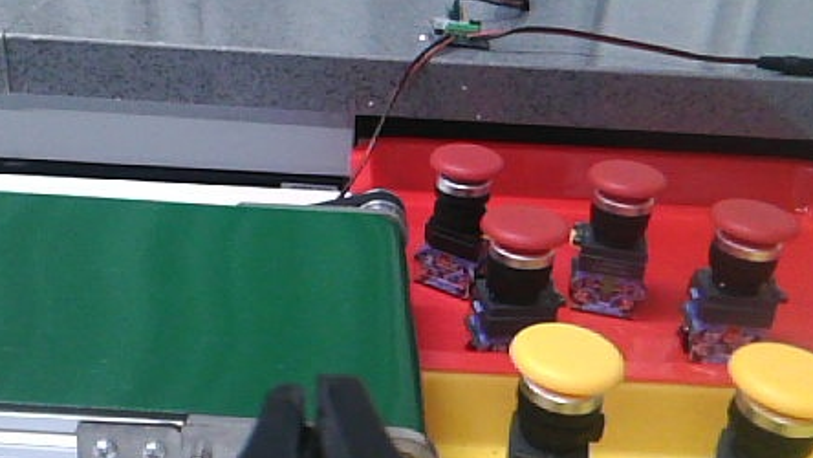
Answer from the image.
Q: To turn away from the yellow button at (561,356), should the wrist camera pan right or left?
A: left
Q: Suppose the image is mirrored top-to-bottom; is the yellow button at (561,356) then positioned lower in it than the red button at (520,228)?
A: no
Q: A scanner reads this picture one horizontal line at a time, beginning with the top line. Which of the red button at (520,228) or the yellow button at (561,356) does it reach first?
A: the red button
